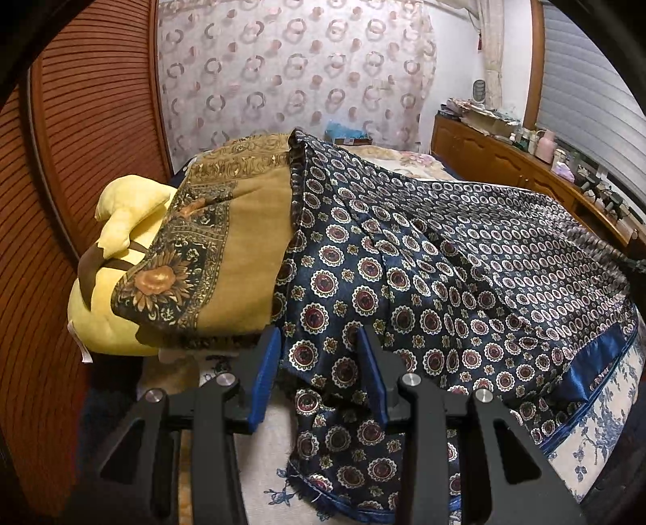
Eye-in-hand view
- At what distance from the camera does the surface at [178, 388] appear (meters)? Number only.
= 0.333
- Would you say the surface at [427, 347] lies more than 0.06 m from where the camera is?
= yes
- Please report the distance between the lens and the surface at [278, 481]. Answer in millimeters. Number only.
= 95
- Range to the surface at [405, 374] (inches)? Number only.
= 3.0
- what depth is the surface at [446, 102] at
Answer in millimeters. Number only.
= 1734
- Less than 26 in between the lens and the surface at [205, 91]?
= no
